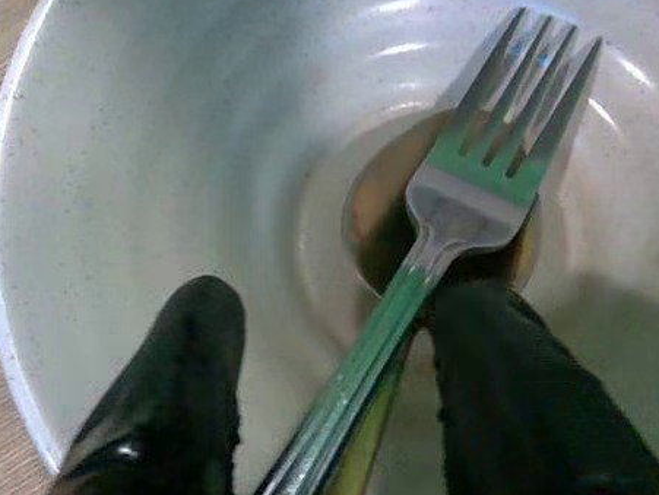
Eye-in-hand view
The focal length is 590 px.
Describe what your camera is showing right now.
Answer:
Two dark gripper fingers reach into a pale, rounded bowl from the bottom of the view. A silver fork with greenish tinted areas rests between them, its tines pointing up and to the right over a small pool of brown liquid. A bit of brownish surface shows at the left edge.
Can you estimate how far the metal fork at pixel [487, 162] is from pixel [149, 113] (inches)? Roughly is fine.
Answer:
They're about 3 in apart.
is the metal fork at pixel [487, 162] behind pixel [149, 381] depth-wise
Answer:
Yes
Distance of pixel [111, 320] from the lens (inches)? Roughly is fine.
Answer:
The camera is 4 in from pixel [111, 320].
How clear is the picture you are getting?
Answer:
It is somewhat soft and grainy, with bright reflections on the glossy surfaces.
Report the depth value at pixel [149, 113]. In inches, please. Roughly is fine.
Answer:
Close to 5 in.
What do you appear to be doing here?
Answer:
Probably picking up or placing a piece of cutlery
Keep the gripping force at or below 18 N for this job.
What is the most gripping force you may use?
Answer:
18 N
